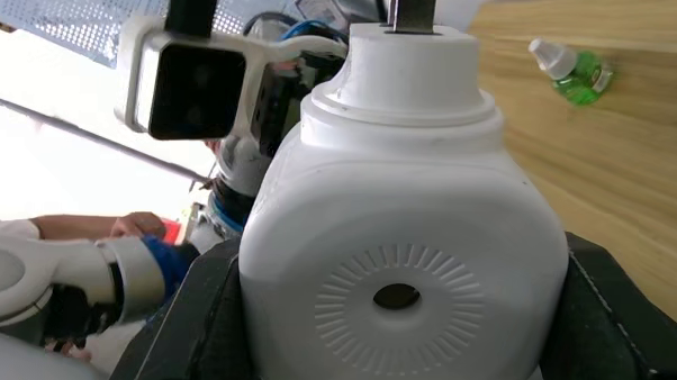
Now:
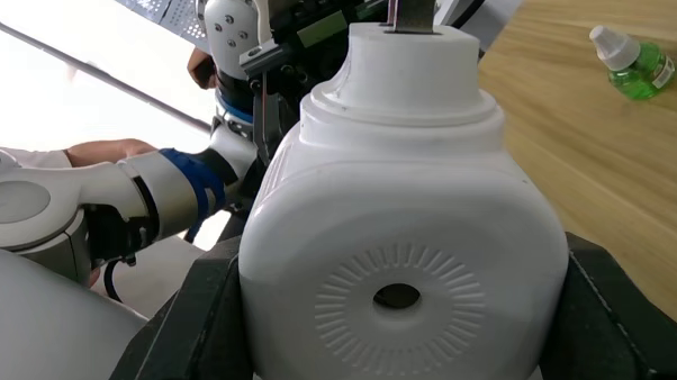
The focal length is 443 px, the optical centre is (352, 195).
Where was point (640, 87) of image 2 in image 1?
[582, 92]
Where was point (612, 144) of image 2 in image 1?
[564, 149]
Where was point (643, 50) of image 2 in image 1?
[580, 58]
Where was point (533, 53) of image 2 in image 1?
[485, 69]
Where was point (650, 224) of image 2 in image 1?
[606, 222]
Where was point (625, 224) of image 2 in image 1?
[584, 224]
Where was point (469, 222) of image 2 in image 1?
moved
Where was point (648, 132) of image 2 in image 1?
[595, 134]
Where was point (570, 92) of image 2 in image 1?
[522, 103]
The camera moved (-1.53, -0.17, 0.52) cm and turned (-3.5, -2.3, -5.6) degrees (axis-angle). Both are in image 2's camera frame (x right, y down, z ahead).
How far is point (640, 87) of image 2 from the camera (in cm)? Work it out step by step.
Match in image 1: (582, 92)
Lens distortion: small
Corrected for the turn = (582, 92) rotated by (3.5, 2.3, 5.6) degrees = (619, 85)
Shift in x = 619 - 640 = -21 px
Pixels from centre = 619 - 352 = 267 px
Depth = (focal length · move right - pixels from centre · move ahead) / shift = (443 · (-1.53) - 267 · 0.52) / (-21) = (-677.79 - 138.84) / (-21) = -816.63 / (-21) = 38.9 cm
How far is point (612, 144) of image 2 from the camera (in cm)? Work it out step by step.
Match in image 1: (564, 149)
Lens distortion: small
Corrected for the turn = (564, 149) rotated by (3.5, 2.3, 5.6) degrees = (593, 143)
Shift in x = 593 - 612 = -19 px
Pixels from centre = 593 - 352 = 241 px
Depth = (focal length · move right - pixels from centre · move ahead) / shift = (443 · (-1.53) - 241 · 0.52) / (-19) = (-677.79 - 125.32) / (-19) = -803.11 / (-19) = 42.3 cm
